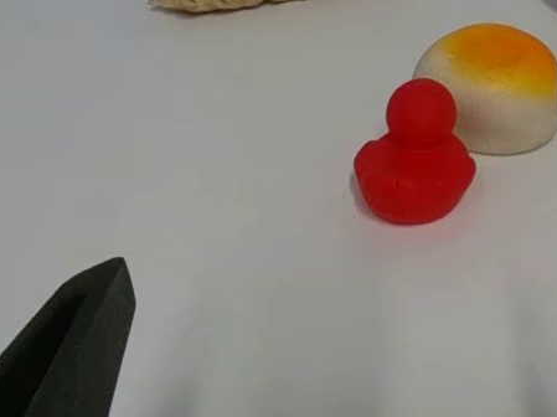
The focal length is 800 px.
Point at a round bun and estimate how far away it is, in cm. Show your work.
Position in the image: (496, 67)
Edge pixels: (459, 30), (541, 145)
Size in pixels = √((541 - 459)² + (145 - 30)²) = 141 px
Physical size ≈ 5.9 cm
Distance = focal length · physical size / size in pixels = 800 · 5.9 / 141 = 33.5 cm
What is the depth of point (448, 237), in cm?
29.8
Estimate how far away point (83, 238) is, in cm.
30.3
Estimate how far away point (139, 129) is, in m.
0.36
